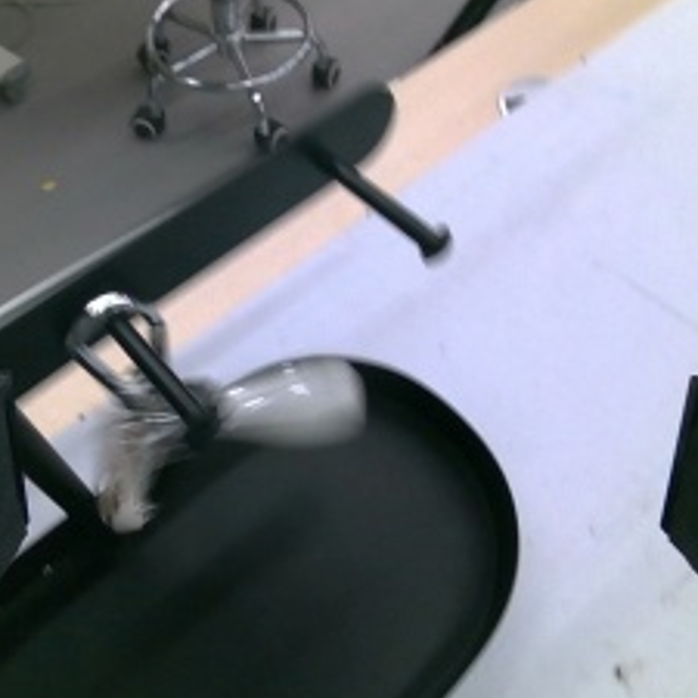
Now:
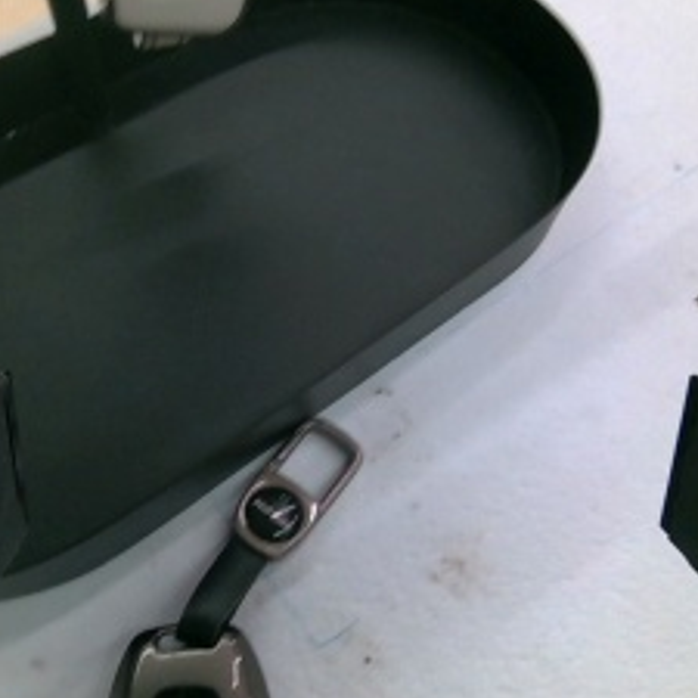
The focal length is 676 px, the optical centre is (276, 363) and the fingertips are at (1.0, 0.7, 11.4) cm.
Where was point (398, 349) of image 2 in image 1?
out of view
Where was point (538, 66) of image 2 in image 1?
[470, 455]
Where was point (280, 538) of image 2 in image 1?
out of view
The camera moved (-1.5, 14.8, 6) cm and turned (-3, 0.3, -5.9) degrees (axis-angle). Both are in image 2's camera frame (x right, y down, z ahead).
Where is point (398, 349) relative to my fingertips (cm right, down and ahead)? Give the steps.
In image 1: out of view, so can't triangulate
Estimated depth ≈ 20.3 cm
Right of the camera = (x - centre x) × depth / focal length = (398 - 276) × 20.3 / 676 = 3.7 cm
Down from the camera = (y - centre y) × depth / focal length = (349 - 363) × 20.3 / 676 = -0.4 cm
Offset = (right, down, depth) - fingertips = (3.7, -0.4, 20.3) - (1.0, 0.7, 11.4) = (2.7, -1.1, 8.9) cm
Between the fingers? no
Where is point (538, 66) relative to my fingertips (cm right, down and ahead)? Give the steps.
In image 1: (470, 455)
Lens distortion: small
Corrected for the turn = (470, 455) rotated by (3, -0.3, 5.9) degrees = (456, 438)
Disparity in y = 438 - 66 = 372 px
Pixels from centre = 438 - 363 = 75 px
Depth = (focal length × move down - pixels from centre × move ahead) / disparity = (676 × 14.8 - 75 × 6) / 372 = (10004.8 - 450) / 372 = 9554.8 / 372 = 25.7 cm
Right of the camera = (x - centre x) × depth / focal length = (538 - 276) × 25.7 / 676 = 10.0 cm
Down from the camera = (y - centre y) × depth / focal length = (66 - 363) × 25.7 / 676 = -11.3 cm
Offset = (right, down, depth) - fingertips = (10.0, -11.3, 25.7) - (1.0, 0.7, 11.4) = (9.0, -12.0, 14.3) cm
Between the fingers? no
